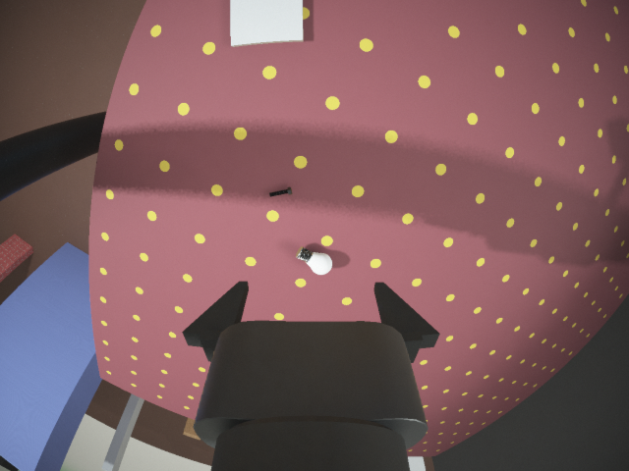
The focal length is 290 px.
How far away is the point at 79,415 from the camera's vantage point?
2.595 ft

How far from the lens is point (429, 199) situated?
0.831 ft

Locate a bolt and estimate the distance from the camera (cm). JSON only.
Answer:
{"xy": [281, 192], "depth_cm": 24.6}

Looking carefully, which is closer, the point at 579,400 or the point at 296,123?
the point at 296,123

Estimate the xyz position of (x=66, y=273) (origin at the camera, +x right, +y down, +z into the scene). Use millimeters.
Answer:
(-1302, 199, 1096)

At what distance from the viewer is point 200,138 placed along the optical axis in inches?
8.87

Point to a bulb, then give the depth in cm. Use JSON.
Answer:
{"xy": [315, 260], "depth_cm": 26.4}

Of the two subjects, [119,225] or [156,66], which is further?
[119,225]

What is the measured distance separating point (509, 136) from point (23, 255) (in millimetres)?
2296

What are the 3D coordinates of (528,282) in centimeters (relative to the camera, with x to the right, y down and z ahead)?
(28.6, 6.3, 30.6)

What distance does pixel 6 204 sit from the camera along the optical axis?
1.105m

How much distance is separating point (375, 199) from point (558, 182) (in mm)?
226

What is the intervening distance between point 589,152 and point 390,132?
265 mm

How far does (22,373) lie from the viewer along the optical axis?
605mm

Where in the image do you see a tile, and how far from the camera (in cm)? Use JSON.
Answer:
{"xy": [265, 22], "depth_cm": 17.5}

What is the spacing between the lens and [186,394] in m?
0.424

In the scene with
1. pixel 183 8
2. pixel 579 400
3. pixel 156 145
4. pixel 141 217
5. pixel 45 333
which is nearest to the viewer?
pixel 183 8

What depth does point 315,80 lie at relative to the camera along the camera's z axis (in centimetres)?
20.5

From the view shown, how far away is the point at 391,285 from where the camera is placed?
300 mm

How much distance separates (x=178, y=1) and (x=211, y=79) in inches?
3.31
